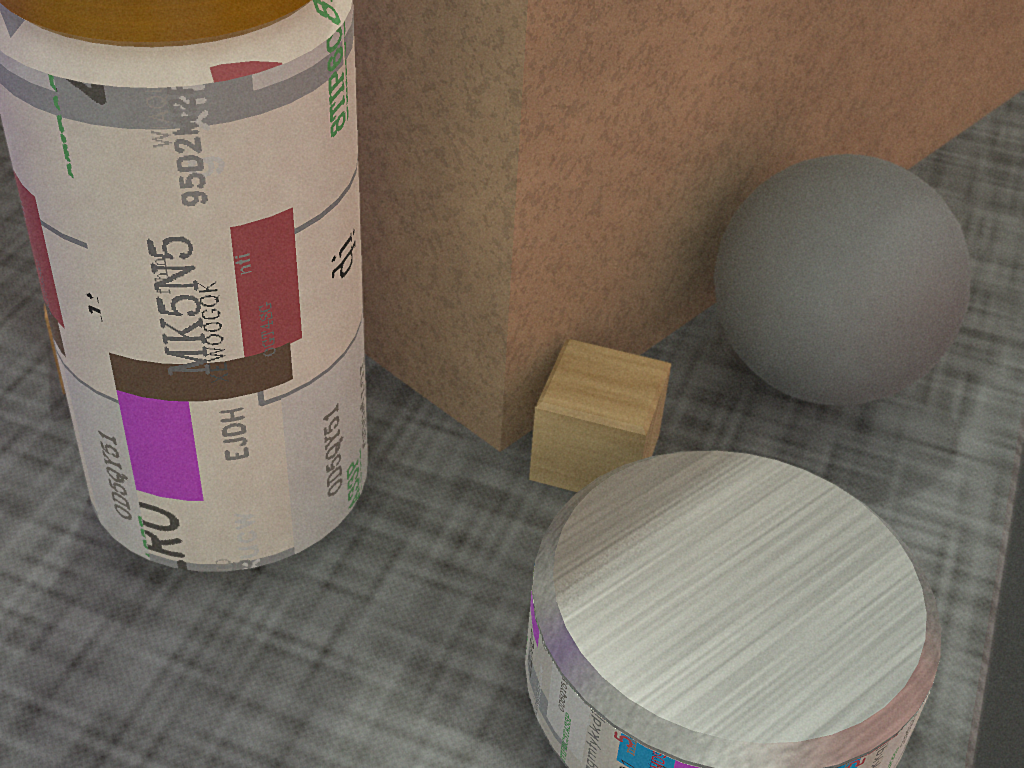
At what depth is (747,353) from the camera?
1.158 ft

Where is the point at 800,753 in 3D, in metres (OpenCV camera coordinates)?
(0.054, 0.069, 0.250)

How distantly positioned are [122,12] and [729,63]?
169 mm

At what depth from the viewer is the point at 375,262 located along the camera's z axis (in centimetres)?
35.3

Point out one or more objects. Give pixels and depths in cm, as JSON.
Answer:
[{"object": "cube", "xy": [596, 414], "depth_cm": 32.5}]

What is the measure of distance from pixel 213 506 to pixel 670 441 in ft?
0.412

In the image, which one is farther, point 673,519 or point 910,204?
point 910,204

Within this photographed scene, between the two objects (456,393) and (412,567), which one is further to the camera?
(456,393)

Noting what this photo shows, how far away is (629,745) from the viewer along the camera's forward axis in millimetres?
257

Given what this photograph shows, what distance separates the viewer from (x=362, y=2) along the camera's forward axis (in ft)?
1.003

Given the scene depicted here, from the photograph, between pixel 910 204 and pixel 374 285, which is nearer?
pixel 910 204

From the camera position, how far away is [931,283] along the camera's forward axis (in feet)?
1.084

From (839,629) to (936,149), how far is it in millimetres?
258

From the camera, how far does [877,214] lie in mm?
330

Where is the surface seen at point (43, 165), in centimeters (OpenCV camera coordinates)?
(-8.5, -4.0, 24.4)

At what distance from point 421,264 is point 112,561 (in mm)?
104

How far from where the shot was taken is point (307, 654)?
0.991 ft

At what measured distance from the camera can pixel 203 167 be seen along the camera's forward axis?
239 mm
